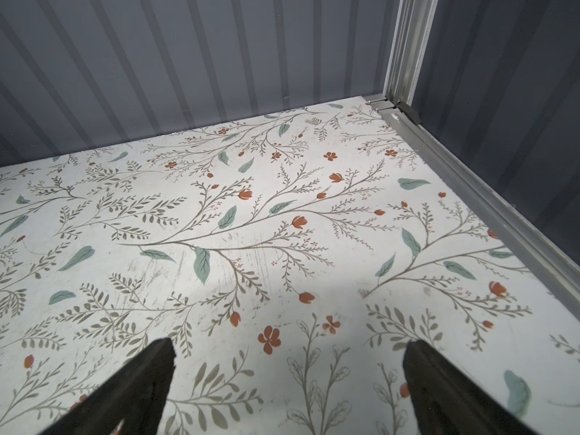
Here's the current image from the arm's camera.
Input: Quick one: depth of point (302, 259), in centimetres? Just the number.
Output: 21.6
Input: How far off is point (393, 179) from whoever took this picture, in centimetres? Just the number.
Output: 27.2
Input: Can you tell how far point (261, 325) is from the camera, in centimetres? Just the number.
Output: 18.3
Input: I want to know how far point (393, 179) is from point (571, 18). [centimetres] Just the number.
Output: 18.5
